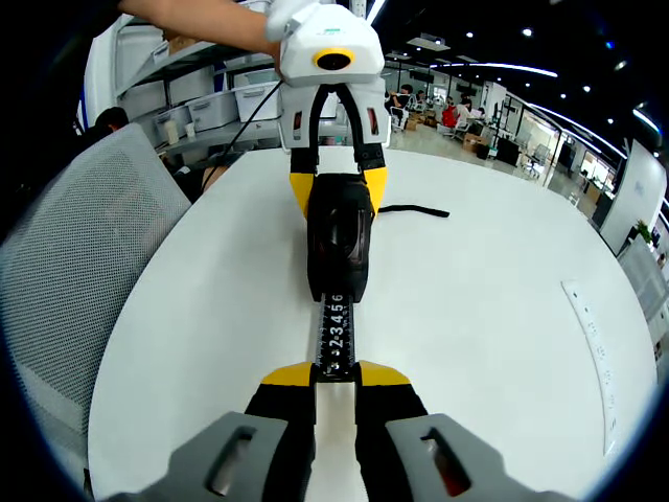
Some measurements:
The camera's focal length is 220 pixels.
Check: the spot at pixel column 386, row 247 nearer than 58 cm to camera? Yes or no?
Yes.
Order the blade seen at column 335, row 335 and the black strap seen at column 437, row 212 by distance to the camera: which is closest?
The blade.
From the camera's point of view, how much farther is the spot at pixel column 387, row 208 than the spot at pixel column 363, row 229 in centimetres? Roughly is fine.
Roughly 13 cm.
Estimate depth: the tape measure seen at column 339, row 241. I need it in centimetres. Roughly is fine.
Roughly 15 cm.
Would you say the spot at pixel column 478, row 137 lies more than 150 cm from where the camera is? Yes or no?
Yes.
Which sits in front relative to the camera, the spot at pixel column 400, row 258 or the spot at pixel column 321, row 103?
The spot at pixel column 321, row 103.
